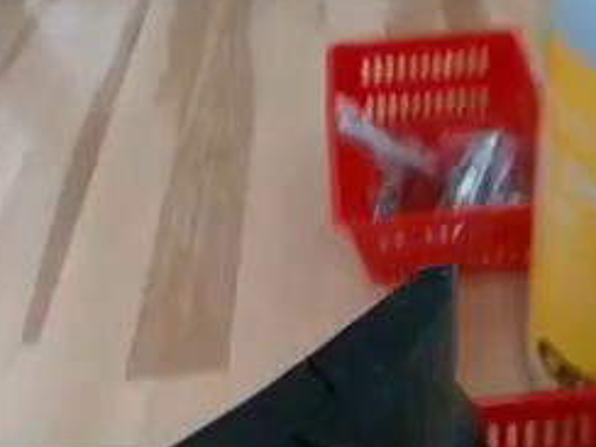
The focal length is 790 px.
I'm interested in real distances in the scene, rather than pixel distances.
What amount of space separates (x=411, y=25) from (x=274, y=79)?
0.361ft

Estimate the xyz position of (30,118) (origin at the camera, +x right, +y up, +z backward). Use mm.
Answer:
(-162, 67, -545)

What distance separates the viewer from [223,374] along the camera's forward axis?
385mm

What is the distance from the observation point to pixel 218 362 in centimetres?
39.0

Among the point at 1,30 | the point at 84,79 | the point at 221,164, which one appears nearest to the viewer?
the point at 221,164

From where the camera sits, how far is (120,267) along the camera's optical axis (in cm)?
44.2

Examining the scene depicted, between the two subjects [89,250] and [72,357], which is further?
[89,250]

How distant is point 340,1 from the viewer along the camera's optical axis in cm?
60.5

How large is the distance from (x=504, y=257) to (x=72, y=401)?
8.11 inches

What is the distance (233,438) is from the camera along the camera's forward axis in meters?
0.065

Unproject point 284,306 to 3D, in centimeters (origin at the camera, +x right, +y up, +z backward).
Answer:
(-0.4, -4.0, -40.6)

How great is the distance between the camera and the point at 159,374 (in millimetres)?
392

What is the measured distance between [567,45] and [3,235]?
1.137 feet

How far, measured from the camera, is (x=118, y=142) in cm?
51.5

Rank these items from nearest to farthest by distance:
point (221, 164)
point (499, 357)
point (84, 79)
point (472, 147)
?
point (499, 357) < point (472, 147) < point (221, 164) < point (84, 79)

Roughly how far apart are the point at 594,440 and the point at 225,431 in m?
0.262

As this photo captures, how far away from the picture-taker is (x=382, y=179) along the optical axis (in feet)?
1.443

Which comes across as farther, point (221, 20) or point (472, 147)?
point (221, 20)

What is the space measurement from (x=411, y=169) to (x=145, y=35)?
0.859 feet

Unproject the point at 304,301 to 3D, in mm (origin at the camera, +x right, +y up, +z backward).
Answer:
(5, -38, -406)

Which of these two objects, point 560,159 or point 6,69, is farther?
point 6,69

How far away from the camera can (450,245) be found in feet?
1.232

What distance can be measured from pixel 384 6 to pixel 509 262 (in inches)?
10.90
